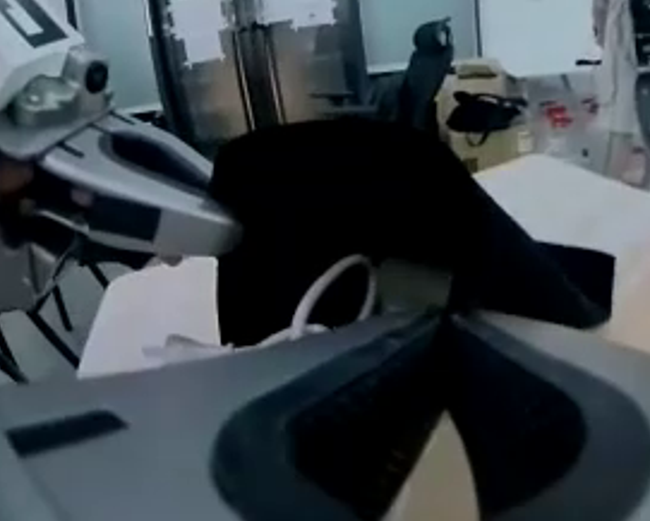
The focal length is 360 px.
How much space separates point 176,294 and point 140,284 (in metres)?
0.065

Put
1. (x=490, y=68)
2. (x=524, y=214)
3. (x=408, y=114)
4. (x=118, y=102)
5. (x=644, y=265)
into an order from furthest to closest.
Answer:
(x=118, y=102) → (x=490, y=68) → (x=408, y=114) → (x=524, y=214) → (x=644, y=265)

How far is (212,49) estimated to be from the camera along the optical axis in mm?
2580

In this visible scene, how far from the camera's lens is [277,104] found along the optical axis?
107.25 inches

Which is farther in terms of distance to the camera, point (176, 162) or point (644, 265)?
point (644, 265)

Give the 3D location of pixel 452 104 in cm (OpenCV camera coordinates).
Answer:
(68.1, -84.8, 180.1)

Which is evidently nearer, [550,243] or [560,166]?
[550,243]

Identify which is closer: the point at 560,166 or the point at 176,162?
the point at 176,162

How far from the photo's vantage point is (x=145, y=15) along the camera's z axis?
2.485m

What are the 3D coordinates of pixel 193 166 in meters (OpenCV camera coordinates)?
(-0.076, -0.049, 0.210)

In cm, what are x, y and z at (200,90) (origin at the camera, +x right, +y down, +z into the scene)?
(-107.5, -128.1, 280.2)

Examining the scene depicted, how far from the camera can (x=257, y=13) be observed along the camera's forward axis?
2347 millimetres

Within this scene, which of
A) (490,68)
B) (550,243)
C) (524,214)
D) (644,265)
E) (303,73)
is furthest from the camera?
(303,73)

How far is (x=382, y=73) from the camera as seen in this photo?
7.973 ft

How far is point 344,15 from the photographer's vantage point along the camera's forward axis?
7.323ft

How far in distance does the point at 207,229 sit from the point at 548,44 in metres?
2.540

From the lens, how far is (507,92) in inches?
67.36

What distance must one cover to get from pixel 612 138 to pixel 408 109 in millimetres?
1045

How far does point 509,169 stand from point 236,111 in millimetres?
2711

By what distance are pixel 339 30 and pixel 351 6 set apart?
201 millimetres

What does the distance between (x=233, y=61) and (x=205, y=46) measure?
273 mm

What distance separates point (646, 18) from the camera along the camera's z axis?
2.731 ft

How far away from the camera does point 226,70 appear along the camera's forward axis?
2653 millimetres
